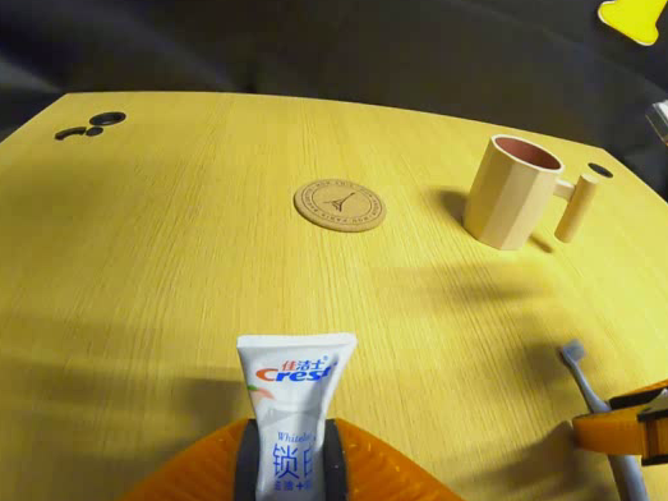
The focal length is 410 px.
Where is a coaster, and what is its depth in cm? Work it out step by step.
Pixel: (339, 205)
Edge pixels: (294, 205), (385, 205)
Span in pixels = 385 − 294 = 91 px
True span ≈ 9.6 cm
Depth = focal length × true span / span in pixels = 410 × 9.6 / 91 = 43.3 cm
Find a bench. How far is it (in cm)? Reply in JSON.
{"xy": [81, 288], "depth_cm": 28.1}
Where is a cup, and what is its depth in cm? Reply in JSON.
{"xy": [512, 192], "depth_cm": 33.9}
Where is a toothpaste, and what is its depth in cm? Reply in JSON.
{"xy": [294, 441], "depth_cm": 11.7}
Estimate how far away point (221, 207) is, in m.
0.388
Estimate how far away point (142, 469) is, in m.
0.180
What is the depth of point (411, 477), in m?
0.091
